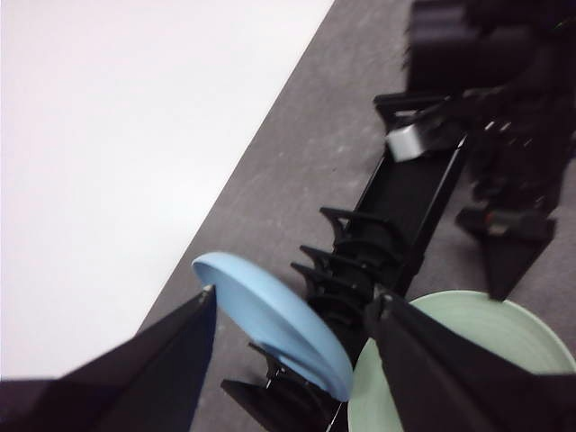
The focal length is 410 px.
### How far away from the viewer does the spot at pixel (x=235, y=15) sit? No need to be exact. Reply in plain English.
That's 799 mm.

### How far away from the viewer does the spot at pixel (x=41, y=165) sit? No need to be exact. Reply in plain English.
That's 640 mm.

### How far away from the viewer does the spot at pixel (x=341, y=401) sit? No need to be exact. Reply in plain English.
That's 408 mm.

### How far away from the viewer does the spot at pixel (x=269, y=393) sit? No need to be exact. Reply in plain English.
That's 467 mm.

